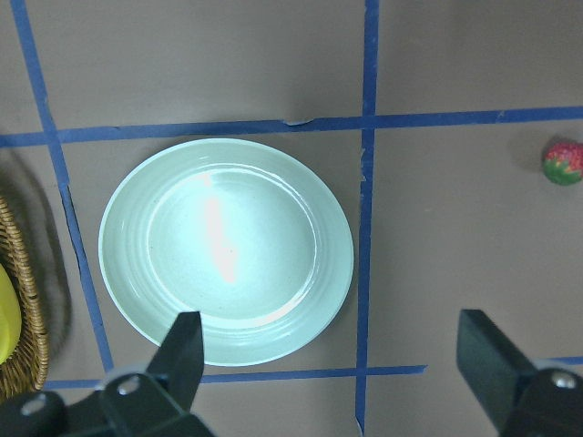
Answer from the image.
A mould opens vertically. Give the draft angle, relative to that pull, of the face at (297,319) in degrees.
60

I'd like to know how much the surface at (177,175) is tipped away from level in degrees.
23

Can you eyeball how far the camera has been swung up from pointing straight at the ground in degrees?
22

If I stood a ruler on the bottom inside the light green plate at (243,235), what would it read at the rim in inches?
0.8

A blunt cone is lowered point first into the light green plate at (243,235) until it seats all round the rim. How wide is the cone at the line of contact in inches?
7.4

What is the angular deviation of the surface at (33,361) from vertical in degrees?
45

